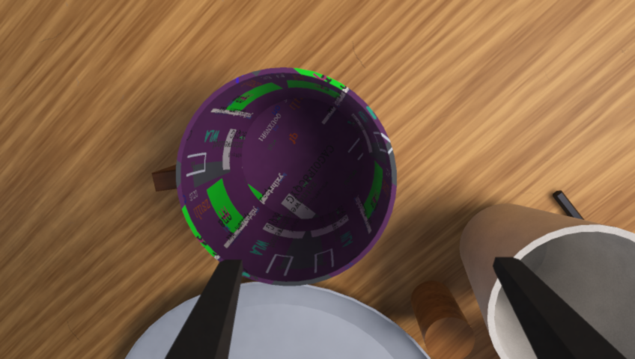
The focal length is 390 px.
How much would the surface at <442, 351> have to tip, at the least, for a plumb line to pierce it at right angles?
Approx. 0°.
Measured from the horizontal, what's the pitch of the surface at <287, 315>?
Approx. 0°.
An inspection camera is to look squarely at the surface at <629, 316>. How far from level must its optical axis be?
Approx. 8°.
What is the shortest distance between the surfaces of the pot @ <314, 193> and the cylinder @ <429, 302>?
Approx. 68 millimetres.
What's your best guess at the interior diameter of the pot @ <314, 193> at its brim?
Approx. 96 millimetres.
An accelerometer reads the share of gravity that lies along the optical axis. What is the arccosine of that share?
Approx. 11°.
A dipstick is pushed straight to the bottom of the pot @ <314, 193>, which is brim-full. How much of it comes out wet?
Approx. 75 millimetres.
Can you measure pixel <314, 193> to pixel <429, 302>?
Approx. 98 millimetres.
